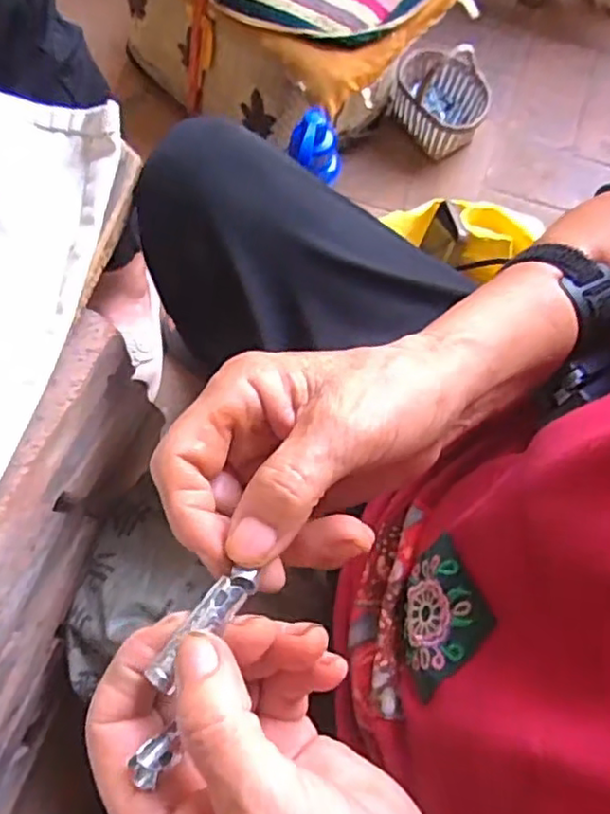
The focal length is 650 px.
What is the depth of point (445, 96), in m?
0.981
